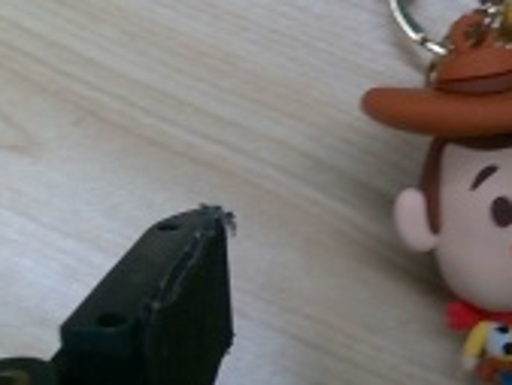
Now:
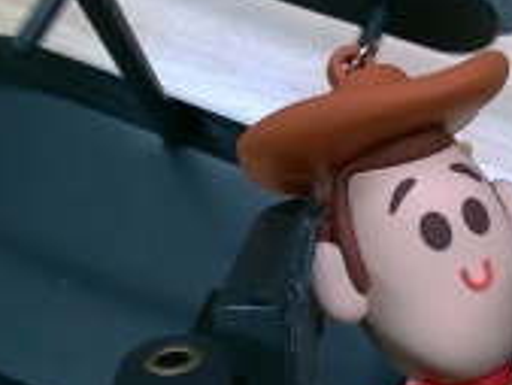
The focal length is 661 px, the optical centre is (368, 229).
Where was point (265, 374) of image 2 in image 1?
on the gripper
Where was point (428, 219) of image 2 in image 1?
moved
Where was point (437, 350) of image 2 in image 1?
moved
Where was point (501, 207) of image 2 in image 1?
moved
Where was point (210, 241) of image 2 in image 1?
out of view
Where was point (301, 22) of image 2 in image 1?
out of view
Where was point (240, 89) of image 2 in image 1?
out of view
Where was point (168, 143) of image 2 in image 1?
out of view
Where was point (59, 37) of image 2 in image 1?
out of view
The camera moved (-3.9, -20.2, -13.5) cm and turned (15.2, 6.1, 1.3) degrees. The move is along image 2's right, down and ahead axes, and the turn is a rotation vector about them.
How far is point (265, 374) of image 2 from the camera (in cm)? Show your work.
In image 1: it moves with the camera, so can't triangulate
Depth ≈ 7.6 cm
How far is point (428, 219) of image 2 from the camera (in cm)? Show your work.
In image 1: it moved, so can't triangulate
Depth ≈ 8.9 cm
